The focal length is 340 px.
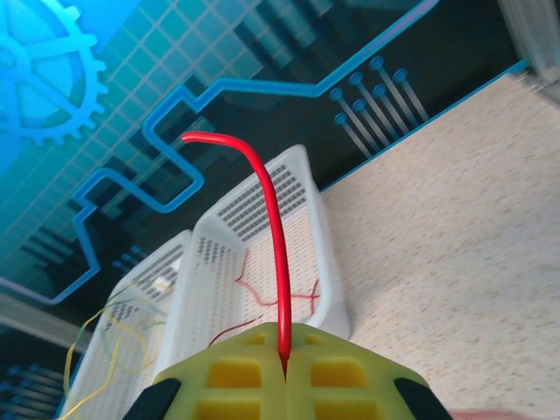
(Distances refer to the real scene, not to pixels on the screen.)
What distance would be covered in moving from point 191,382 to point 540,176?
16.98 inches

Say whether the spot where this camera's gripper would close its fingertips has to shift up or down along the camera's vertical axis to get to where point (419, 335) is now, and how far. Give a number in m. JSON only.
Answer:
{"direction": "down", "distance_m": 0.092}

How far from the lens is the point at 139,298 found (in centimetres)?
75.9

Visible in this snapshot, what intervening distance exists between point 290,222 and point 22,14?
0.499 m

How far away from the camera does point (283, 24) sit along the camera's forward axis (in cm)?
47.4

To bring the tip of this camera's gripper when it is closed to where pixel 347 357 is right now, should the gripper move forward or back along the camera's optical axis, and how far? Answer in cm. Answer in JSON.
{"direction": "back", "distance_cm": 2.2}

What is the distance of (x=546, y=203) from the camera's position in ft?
1.134

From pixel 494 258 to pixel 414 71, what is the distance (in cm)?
31.2

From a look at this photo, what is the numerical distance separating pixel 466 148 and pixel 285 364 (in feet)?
1.567

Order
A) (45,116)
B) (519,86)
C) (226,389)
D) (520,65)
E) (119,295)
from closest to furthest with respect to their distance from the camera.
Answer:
(226,389) → (519,86) → (520,65) → (45,116) → (119,295)

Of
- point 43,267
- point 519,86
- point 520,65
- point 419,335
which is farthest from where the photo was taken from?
point 43,267

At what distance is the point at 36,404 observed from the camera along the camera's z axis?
2.714 ft

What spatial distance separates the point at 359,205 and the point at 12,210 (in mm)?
681

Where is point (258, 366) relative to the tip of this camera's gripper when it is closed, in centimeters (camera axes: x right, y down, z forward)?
(-0.6, -0.3, -2.3)

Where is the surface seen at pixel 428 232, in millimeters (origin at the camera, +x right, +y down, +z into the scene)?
(181, 23, 421)

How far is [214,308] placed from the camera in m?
0.545

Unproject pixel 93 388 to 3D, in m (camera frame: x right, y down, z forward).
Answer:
(-0.331, 0.309, 0.596)

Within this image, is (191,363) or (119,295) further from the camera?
(119,295)

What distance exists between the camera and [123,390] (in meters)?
0.625

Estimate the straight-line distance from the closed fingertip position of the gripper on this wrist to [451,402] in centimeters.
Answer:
28.6

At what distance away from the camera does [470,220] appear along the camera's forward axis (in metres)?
0.392

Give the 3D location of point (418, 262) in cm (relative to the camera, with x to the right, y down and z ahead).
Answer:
(16.3, 5.9, 40.5)

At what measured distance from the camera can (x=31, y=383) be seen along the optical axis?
839 mm

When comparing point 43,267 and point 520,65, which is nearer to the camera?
point 520,65

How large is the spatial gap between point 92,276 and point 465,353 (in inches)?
31.48

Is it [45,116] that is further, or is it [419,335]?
[45,116]

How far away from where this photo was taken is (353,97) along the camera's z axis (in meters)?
0.542
